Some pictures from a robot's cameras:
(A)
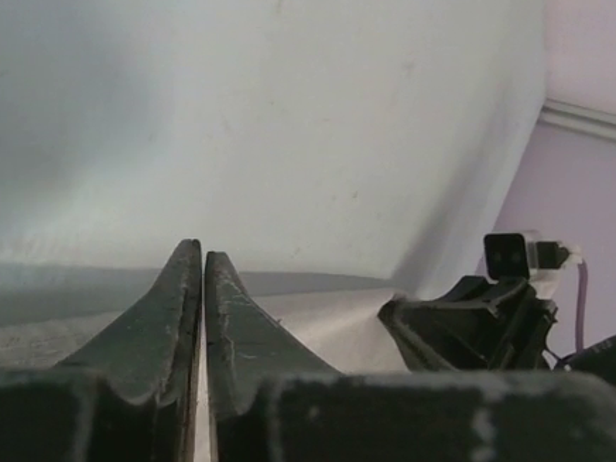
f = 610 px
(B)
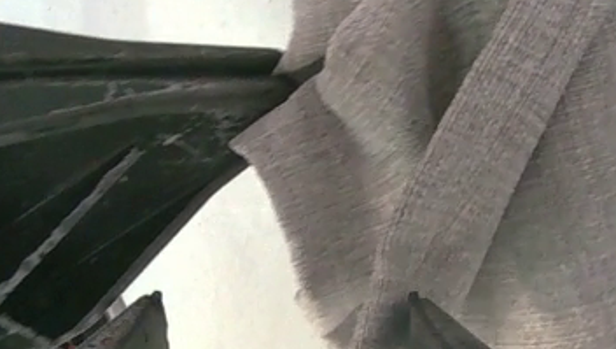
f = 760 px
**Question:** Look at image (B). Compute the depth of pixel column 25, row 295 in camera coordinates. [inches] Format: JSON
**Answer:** {"result_in": 6.4}

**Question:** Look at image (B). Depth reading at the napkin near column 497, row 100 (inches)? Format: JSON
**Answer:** {"result_in": 5.4}

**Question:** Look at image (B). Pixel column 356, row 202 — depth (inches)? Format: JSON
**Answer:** {"result_in": 6.4}

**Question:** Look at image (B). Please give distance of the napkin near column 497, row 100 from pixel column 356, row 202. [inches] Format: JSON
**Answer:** {"result_in": 1.5}

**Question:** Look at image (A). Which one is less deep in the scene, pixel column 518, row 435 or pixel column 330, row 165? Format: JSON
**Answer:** {"result": "pixel column 518, row 435"}

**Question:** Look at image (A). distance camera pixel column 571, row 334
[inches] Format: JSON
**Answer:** {"result_in": 33.8}

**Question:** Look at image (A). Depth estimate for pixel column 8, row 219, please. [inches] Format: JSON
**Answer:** {"result_in": 4.8}

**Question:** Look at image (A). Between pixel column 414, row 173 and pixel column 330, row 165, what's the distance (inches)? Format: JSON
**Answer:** {"result_in": 5.5}

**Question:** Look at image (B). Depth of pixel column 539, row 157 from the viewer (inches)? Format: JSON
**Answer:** {"result_in": 5.8}

